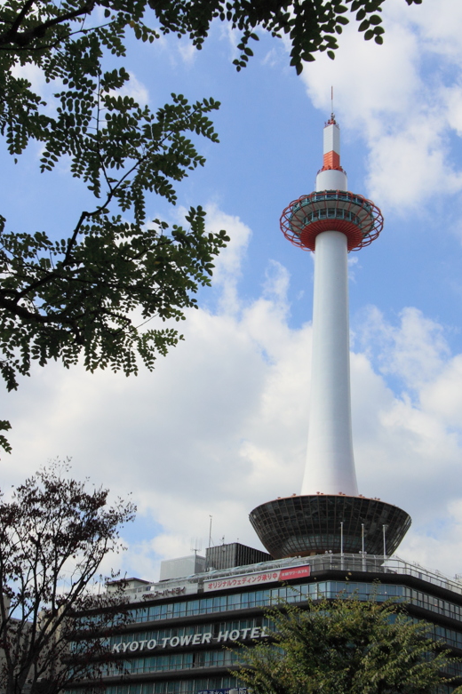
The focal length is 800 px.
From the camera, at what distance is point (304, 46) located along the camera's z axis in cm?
743

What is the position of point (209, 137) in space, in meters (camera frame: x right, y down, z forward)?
(-0.27, -2.58, 9.75)

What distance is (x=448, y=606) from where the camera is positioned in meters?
70.8

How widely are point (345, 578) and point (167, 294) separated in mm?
61667

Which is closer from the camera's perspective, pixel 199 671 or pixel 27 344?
pixel 27 344

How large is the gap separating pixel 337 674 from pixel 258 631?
4581cm

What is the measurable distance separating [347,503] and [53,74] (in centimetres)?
7321

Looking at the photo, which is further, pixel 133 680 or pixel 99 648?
pixel 133 680

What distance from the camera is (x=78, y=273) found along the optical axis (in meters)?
9.10

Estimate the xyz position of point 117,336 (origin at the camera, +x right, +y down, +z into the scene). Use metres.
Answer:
(-1.44, -0.14, 10.07)

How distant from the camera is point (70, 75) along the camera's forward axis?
9086 millimetres

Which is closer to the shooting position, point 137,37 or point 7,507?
point 137,37

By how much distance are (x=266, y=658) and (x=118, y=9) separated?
24.7m

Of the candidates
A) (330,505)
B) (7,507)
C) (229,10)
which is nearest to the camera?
(229,10)

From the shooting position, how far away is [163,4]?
7.79 m

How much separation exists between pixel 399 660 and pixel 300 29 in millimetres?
21901

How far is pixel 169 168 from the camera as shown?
30.4 feet

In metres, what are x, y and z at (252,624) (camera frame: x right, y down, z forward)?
(1.90, 24.38, 70.46)

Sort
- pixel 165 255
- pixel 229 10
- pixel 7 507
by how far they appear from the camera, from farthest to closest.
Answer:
1. pixel 7 507
2. pixel 165 255
3. pixel 229 10

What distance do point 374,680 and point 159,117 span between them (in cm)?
1988

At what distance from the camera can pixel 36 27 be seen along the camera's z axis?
276 inches

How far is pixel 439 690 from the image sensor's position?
6399 cm

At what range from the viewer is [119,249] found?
9.00 m
